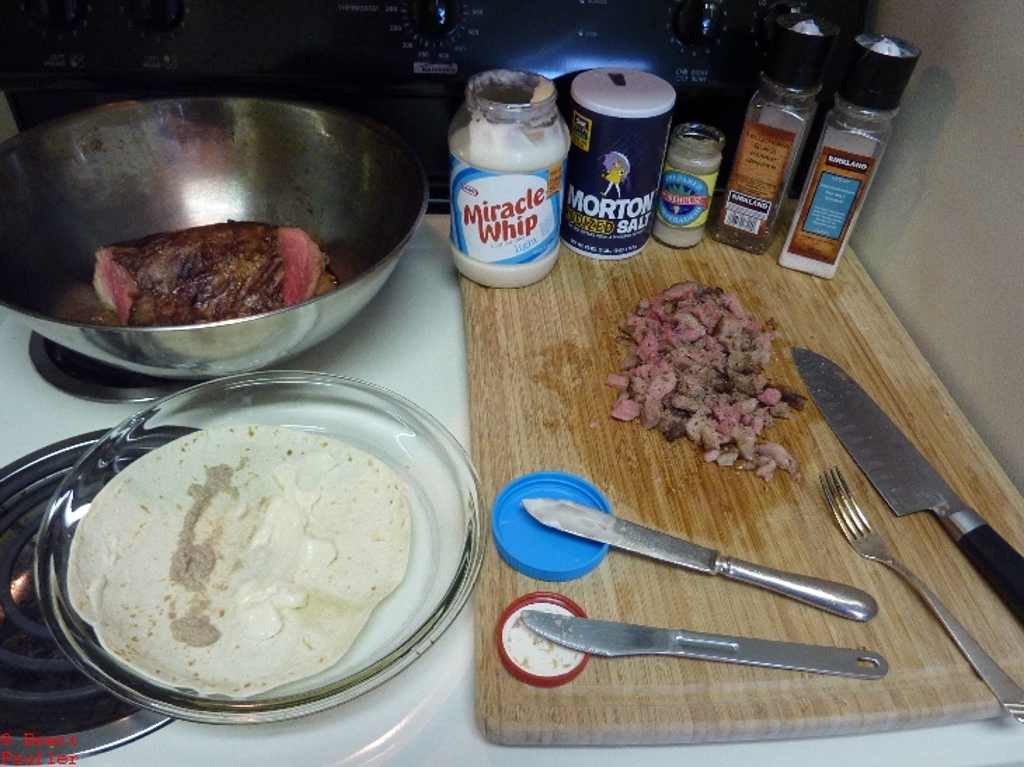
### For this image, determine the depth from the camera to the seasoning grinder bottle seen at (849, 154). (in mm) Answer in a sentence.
The picture puts the seasoning grinder bottle seen at (849, 154) at a depth of 731 mm.

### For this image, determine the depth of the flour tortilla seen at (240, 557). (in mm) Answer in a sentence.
The picture puts the flour tortilla seen at (240, 557) at a depth of 580 mm.

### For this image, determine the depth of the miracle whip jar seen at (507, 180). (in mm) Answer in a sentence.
The picture puts the miracle whip jar seen at (507, 180) at a depth of 703 mm.

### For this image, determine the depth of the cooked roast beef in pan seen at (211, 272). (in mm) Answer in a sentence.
The picture puts the cooked roast beef in pan seen at (211, 272) at a depth of 712 mm.

